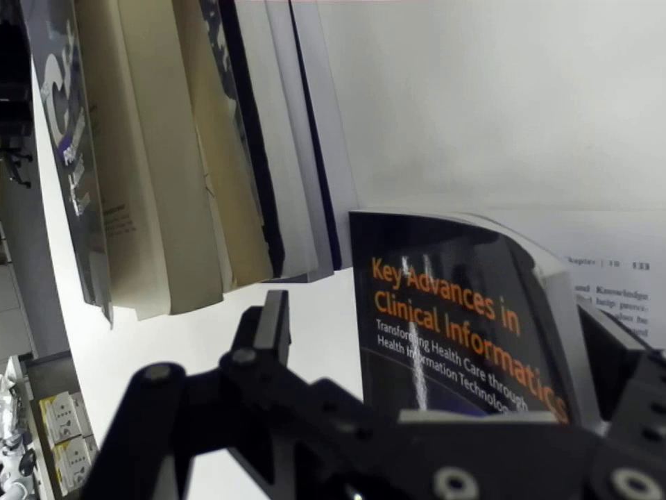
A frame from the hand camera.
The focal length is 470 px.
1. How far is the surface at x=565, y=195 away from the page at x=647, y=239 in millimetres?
About 30 mm.
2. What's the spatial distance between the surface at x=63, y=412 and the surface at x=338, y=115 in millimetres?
Looks like 2094 mm.
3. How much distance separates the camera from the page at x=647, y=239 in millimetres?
That's 162 mm.
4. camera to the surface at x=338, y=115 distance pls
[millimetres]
257 mm.
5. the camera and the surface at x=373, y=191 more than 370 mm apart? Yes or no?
no
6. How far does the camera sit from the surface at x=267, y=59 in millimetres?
The depth is 233 mm.
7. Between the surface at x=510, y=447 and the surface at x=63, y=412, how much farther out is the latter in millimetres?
1808 mm more distance.
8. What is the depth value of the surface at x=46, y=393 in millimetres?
2066 mm, roughly.
